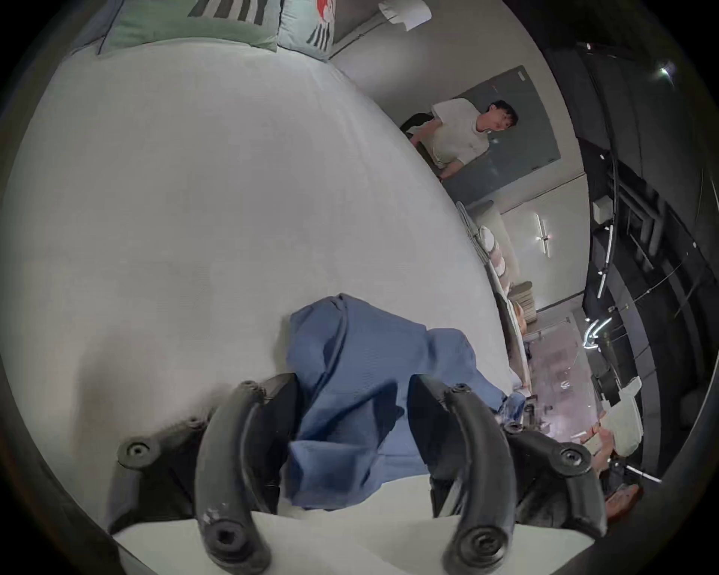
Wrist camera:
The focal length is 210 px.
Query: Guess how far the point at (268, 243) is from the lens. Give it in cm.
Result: 12.3
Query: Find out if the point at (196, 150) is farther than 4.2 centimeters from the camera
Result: yes
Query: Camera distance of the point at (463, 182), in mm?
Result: 2499
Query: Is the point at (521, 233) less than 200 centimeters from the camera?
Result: no
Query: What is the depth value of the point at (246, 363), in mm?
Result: 90
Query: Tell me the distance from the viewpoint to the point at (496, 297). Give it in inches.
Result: 73.9
